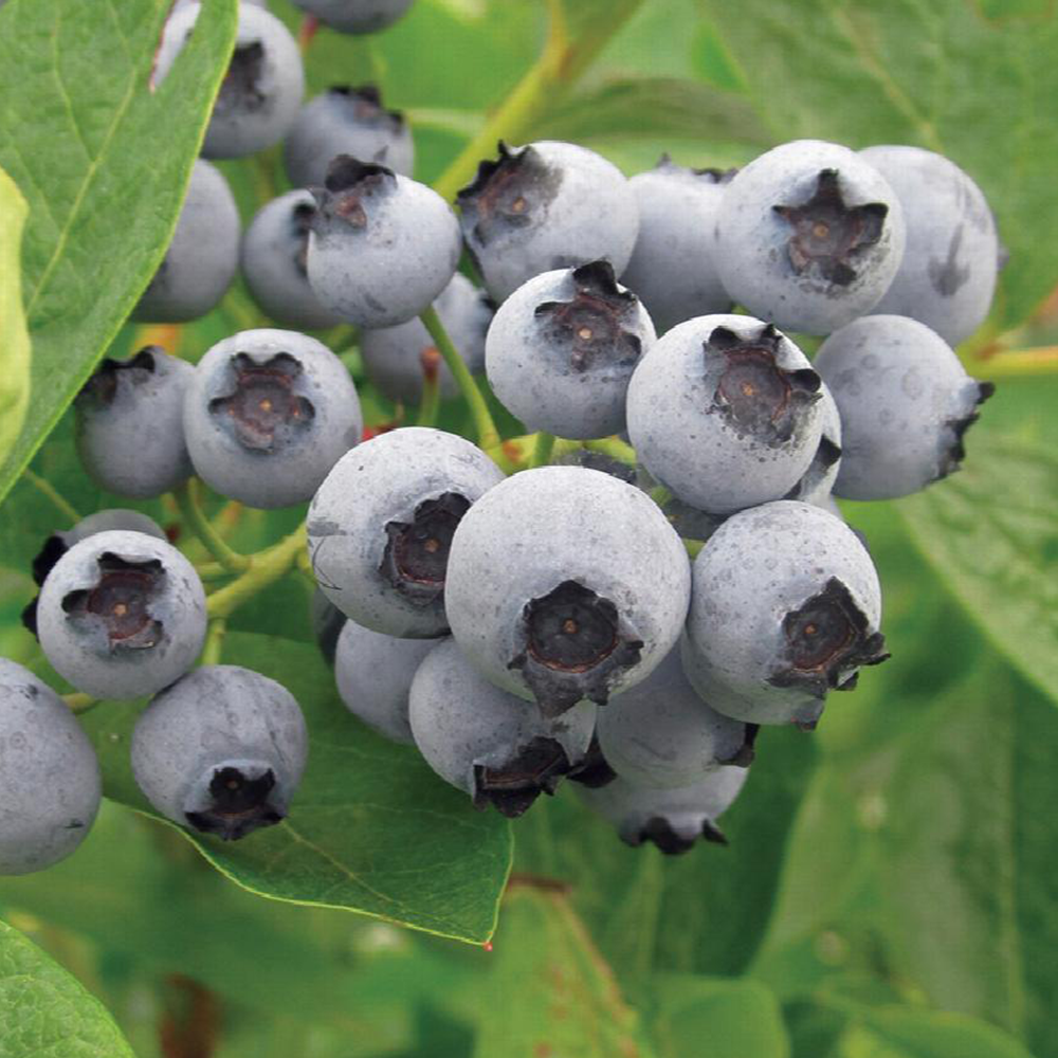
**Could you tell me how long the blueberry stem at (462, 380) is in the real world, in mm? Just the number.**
12

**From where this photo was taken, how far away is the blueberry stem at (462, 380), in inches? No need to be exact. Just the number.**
7

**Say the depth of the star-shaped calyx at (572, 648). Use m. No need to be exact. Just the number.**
0.15

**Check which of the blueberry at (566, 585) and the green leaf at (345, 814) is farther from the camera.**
green leaf

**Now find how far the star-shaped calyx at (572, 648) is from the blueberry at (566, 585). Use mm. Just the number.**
5

